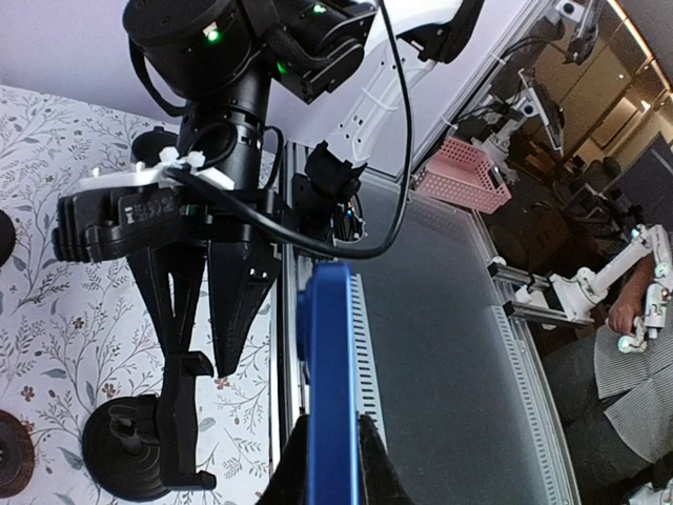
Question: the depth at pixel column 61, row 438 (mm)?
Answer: around 255 millimeters

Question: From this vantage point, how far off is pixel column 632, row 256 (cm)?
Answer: around 69.4 centimeters

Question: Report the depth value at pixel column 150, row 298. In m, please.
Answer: around 0.183 meters

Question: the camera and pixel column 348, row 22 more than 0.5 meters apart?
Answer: no

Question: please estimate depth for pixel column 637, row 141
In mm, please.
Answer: around 3219 millimeters

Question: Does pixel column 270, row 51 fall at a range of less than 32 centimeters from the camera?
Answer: yes

